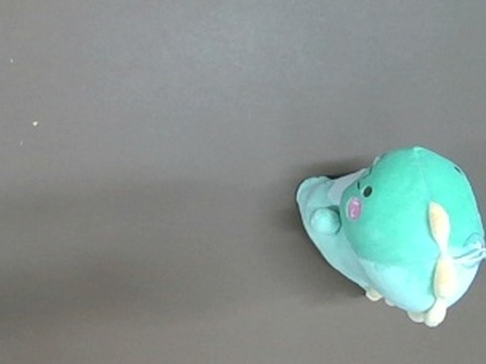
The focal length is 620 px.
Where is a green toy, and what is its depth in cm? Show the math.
Position in the image: (396, 225)
Endpoints: (373, 164), (427, 324)
Span in pixels = sqrt((427 - 373)^2 + (324 - 164)^2) = 169 px
Physical span ≈ 12.4 cm
Distance = focal length * physical span / span in pixels = 620 * 12.4 / 169 = 45.5 cm
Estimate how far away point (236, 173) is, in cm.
60.0
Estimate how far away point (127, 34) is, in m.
0.584
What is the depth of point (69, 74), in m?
0.588
